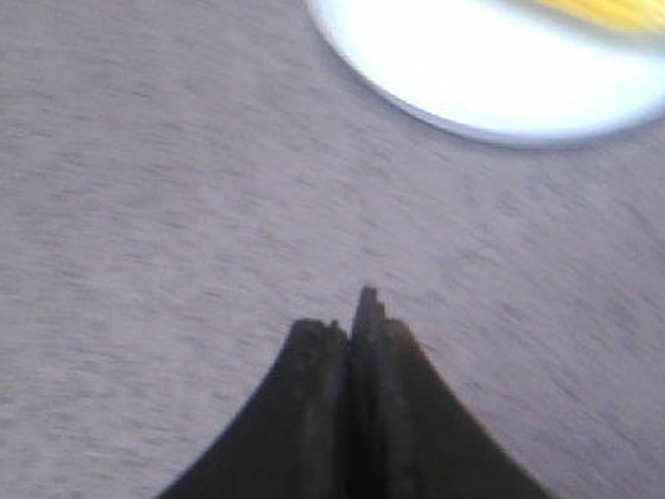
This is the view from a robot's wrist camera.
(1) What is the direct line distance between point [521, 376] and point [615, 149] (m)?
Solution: 0.106
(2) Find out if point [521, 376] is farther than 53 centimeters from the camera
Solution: No.
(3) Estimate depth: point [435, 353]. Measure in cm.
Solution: 31.0
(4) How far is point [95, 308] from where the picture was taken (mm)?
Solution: 328
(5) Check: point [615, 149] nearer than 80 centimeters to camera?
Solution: Yes.
